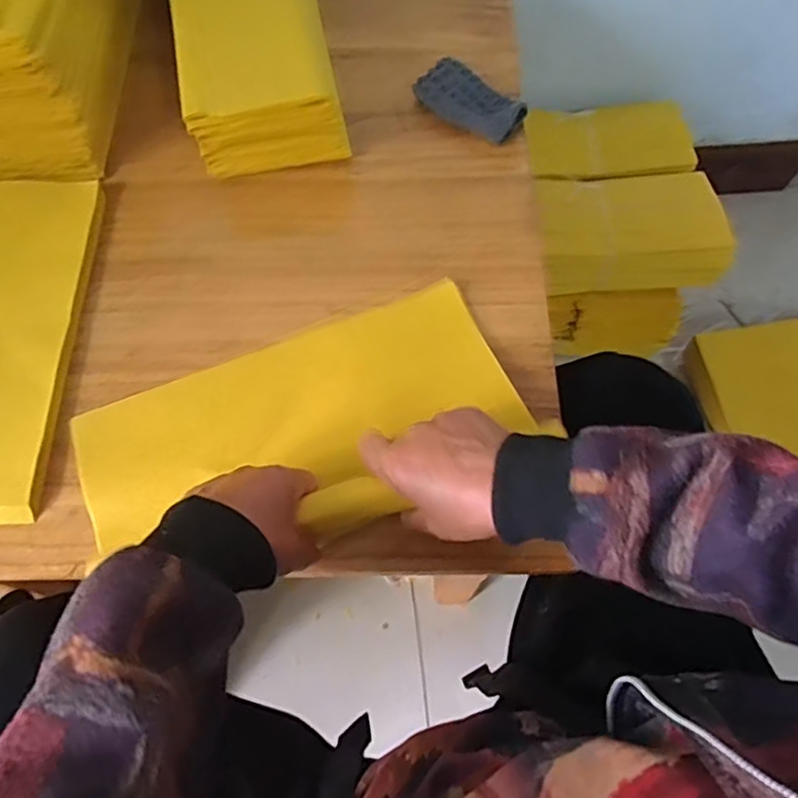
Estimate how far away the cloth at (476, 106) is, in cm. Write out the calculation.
Endpoints: (421, 74), (514, 134)
True size ≈ 10.5 cm
Size in pixels = √((514 - 421)² + (134 - 74)²) = 111 px
Focal length ≈ 630 px
Distance from the camera = focal length × true size / size in pixels = 630 × 10.5 / 111 = 59.6 cm
